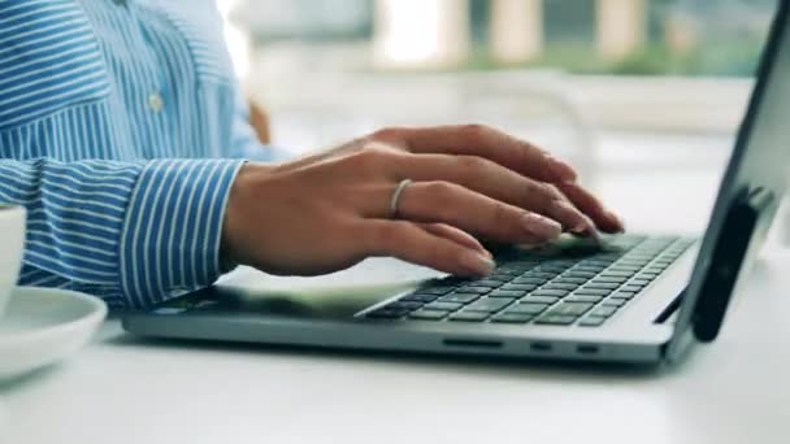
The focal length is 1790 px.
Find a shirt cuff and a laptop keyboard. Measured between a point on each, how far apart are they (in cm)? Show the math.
Shirt cuff: at (174, 227), depth ≈ 91.9 cm
Laptop keyboard: at (546, 287), depth ≈ 87.8 cm
Difference across the image ≈ 19.0 cm
Depth difference = 91.9 − 87.8 = 4.1 cm
Total distance = √(difference across the image² + depth difference²) = √(19.0² + 4.1²) = 19.4 cm
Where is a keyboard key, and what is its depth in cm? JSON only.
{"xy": [489, 304], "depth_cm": 83.6}
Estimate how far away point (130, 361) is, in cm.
82.7
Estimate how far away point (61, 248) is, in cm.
92.4
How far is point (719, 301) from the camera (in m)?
0.78
